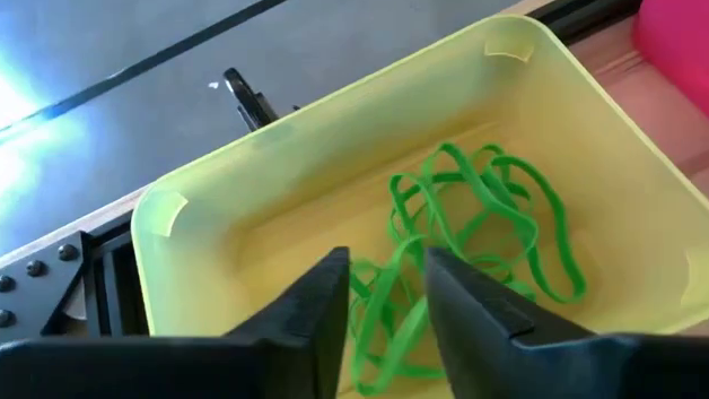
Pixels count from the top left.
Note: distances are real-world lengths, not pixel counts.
The distance separating the point at [312, 23] and the point at [654, 150] is roughly one hundred fifty-one centimetres.
Seen from the camera, the point at [654, 150] lies at a depth of twelve centimetres.
Along the camera's viewing axis, the point at [44, 115] is one hundred fifty-eight centimetres out.
